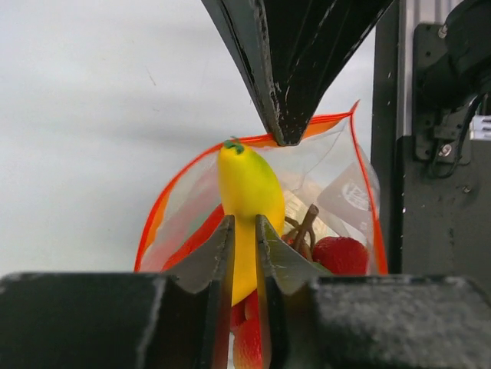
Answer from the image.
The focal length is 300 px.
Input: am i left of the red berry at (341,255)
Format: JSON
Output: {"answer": true}
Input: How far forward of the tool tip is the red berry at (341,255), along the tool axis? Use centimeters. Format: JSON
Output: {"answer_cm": 0.6}
